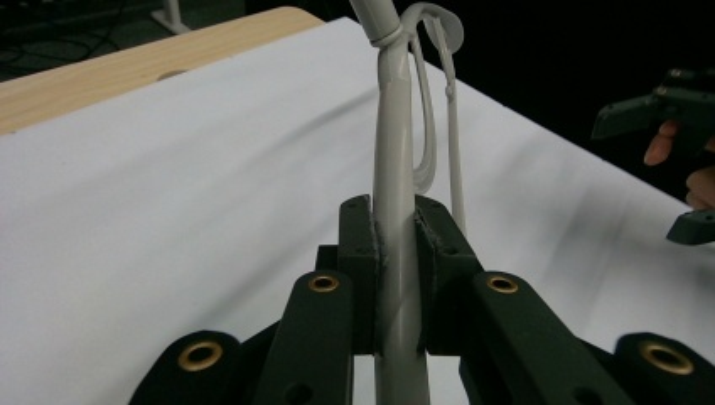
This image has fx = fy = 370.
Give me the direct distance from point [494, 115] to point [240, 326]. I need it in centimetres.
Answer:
About 35.8 centimetres.
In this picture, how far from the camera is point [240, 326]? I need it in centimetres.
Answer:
About 21.9 centimetres.
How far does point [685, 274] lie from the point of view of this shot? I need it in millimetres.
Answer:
About 322 millimetres.
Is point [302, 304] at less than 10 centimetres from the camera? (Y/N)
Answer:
Y.
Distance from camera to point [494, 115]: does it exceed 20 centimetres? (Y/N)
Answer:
Y.
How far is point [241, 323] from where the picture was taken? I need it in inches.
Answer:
About 8.7 inches.
